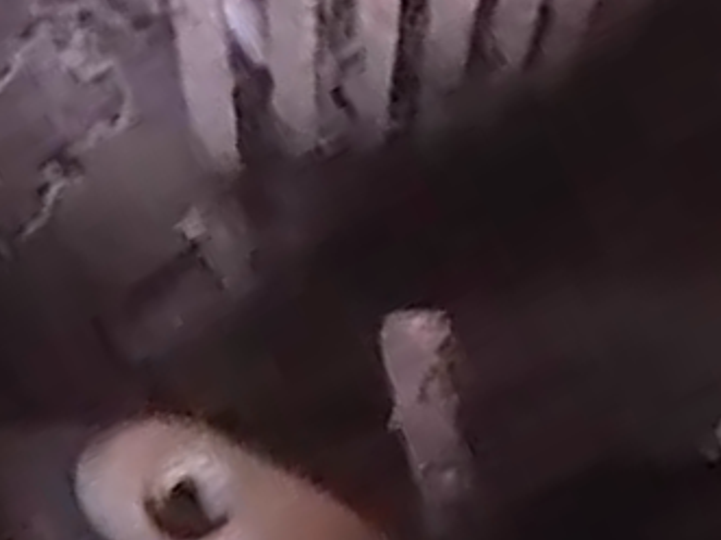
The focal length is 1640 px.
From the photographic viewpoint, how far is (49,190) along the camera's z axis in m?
0.516

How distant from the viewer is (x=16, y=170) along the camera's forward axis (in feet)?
1.696

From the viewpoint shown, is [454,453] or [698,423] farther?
[698,423]

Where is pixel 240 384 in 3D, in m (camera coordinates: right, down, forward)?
(-0.038, 0.036, 0.513)

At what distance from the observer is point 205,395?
1.669 ft

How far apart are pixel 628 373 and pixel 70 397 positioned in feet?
0.566

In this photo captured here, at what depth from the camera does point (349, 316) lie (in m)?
0.519

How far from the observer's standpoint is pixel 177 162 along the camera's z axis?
1.700 ft

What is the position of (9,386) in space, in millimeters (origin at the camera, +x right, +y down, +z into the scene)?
(-109, 36, 504)

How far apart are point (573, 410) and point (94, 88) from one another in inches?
7.17

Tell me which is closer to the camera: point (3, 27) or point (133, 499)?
point (133, 499)

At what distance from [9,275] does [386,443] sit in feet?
0.425

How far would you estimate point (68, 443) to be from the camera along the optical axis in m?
0.499

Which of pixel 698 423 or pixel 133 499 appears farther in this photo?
pixel 698 423

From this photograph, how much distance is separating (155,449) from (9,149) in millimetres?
220

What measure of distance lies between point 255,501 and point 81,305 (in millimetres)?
197

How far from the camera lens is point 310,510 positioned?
0.327 m

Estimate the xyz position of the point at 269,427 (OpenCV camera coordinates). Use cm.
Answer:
(-2.9, 4.9, 51.2)

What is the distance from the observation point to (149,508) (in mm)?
326

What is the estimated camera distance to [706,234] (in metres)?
0.531
